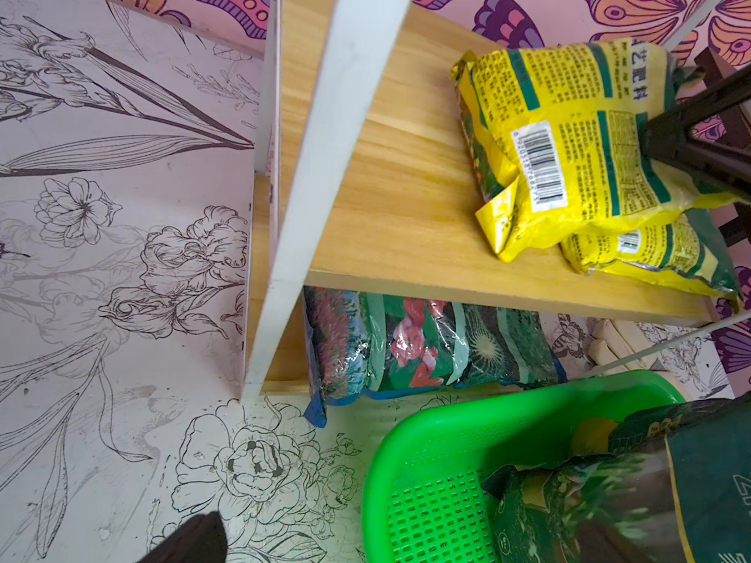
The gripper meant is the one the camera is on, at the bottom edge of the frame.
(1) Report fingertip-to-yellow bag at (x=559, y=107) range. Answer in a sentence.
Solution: The distance from the fingertips to the yellow bag at (x=559, y=107) is 6.9 inches.
